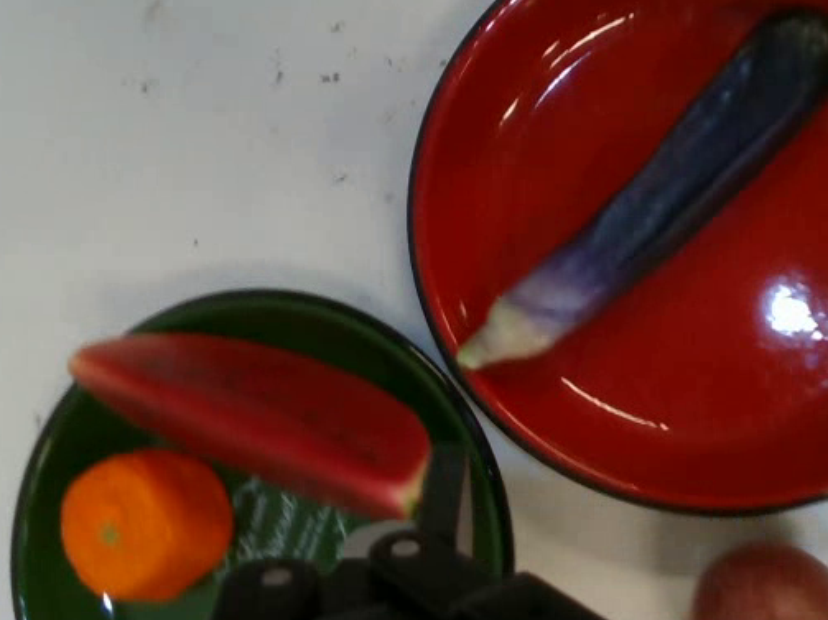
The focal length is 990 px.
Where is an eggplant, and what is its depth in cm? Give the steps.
Location: (789, 64)
Endpoints: (632, 178), (692, 235)
Apparent span = √((692 - 632)² + (235 - 178)²) = 83 px
Actual span ≈ 3.4 cm
Distance from the camera = focal length · actual span / apparent span = 990 · 3.4 / 83 = 40.6 cm
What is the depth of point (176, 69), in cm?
49.2
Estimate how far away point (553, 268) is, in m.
0.399
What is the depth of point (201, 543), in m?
0.427
